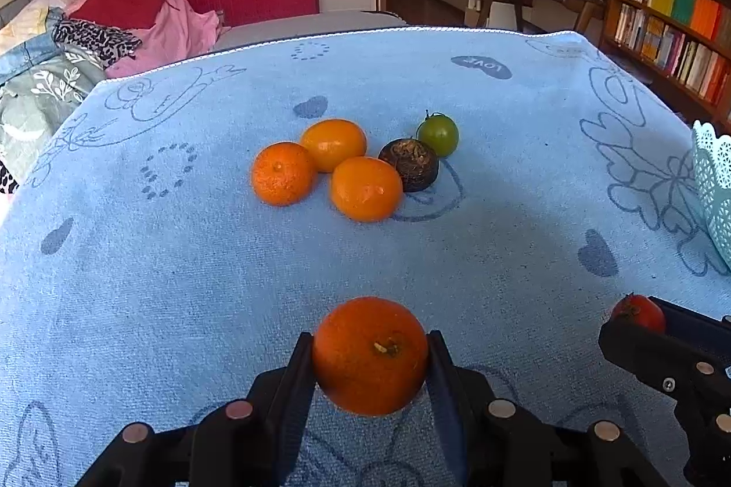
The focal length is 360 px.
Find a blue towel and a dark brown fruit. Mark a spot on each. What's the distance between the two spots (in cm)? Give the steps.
Blue towel: pixel (136, 287), depth ≈ 17.4 cm
Dark brown fruit: pixel (410, 156), depth ≈ 21.6 cm
Gap in the image plane ≈ 17.9 cm
Depth gap = 21.6 − 17.4 = 4.2 cm
Total distance = √(gap in the image plane² + depth gap²) = √(17.9² + 4.2²) = 18.4 cm
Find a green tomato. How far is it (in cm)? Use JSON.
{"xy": [439, 133], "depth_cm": 23.6}
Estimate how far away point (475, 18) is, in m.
2.486
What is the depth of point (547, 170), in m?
0.245
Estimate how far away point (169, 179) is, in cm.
23.3
